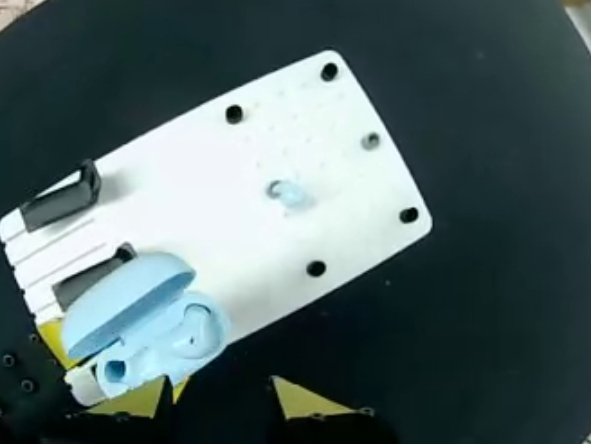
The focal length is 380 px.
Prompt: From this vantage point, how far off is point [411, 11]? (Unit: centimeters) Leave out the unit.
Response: 30.7

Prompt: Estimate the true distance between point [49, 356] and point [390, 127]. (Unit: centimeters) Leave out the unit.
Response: 27.2

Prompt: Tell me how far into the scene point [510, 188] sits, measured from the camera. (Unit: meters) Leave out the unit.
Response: 0.308

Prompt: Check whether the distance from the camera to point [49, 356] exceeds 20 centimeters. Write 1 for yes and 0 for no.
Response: 0

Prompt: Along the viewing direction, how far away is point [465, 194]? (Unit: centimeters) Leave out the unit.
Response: 29.7

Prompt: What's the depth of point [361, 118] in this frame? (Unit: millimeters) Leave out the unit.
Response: 278

